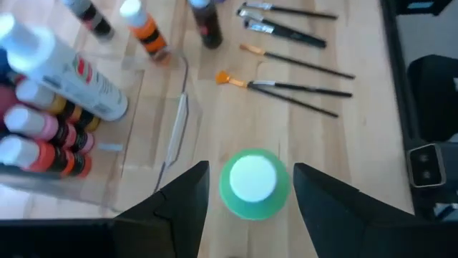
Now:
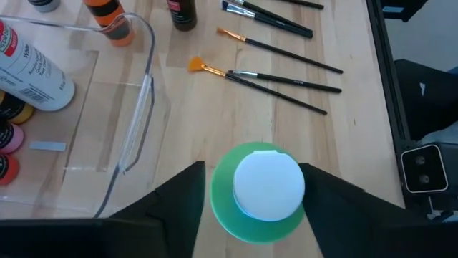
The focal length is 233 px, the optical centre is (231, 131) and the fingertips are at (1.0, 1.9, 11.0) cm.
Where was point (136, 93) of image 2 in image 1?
[174, 106]
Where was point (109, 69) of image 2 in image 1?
[152, 85]
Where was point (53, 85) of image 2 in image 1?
[113, 101]
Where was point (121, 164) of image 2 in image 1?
[166, 161]
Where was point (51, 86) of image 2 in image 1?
[112, 102]
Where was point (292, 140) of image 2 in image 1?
[305, 140]
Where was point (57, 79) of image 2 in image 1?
[116, 96]
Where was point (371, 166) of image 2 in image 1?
[379, 163]
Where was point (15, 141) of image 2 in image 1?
[88, 144]
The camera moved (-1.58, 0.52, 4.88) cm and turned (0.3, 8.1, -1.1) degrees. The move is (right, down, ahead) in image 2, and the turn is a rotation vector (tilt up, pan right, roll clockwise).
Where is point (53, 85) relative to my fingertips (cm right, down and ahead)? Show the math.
Match in image 1: (113, 101)
Lens distortion: small, but the shift is too small to rely on once the turn is undone
Depth by eye ~ 23.8 cm
Right of the camera ~ -18.5 cm
Down from the camera ~ -4.7 cm
Offset = (right, down, depth) - fingertips = (-18.5, -4.7, 23.8) - (1.0, 1.9, 11.0) = (-19.5, -6.6, 12.8) cm
Between the fingers? no
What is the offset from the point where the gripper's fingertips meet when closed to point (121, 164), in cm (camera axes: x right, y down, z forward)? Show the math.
Match in image 1: (166, 161)
Lens distortion: small
Corrected for the turn = (166, 161) rotated by (-0.3, -8.1, 1.1) degrees = (128, 162)
Parallax in x = 128 - 121 = 7 px, too small to triangulate
Depth by eye ~ 15.1 cm
Right of the camera = (x - centre x) * depth / focal length = (121 - 231) * 15.1 / 233 = -7.1 cm
Down from the camera = (y - centre y) * depth / focal length = (164 - 131) * 15.1 / 233 = 2.1 cm
Offset = (right, down, depth) - fingertips = (-7.1, 2.1, 15.1) - (1.0, 1.9, 11.0) = (-8.1, 0.2, 4.1) cm
Between the fingers? no
